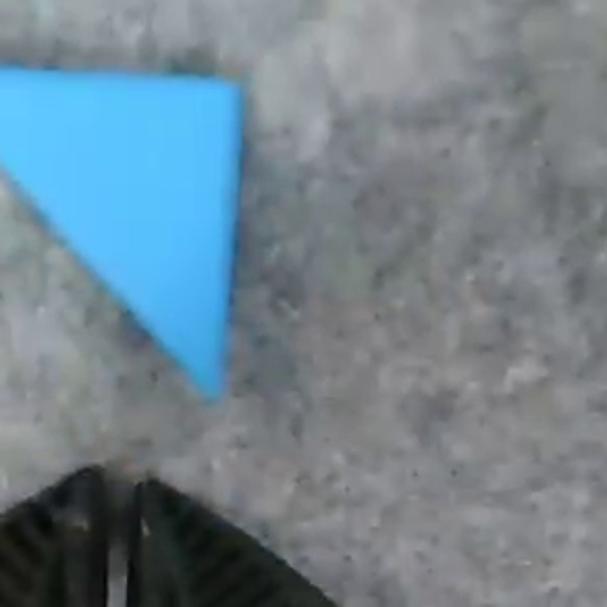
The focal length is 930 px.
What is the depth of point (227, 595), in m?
0.100
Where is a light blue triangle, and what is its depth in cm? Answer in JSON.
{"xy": [119, 198], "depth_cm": 9.9}
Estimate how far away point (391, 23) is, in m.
0.104
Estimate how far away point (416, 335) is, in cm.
11.4
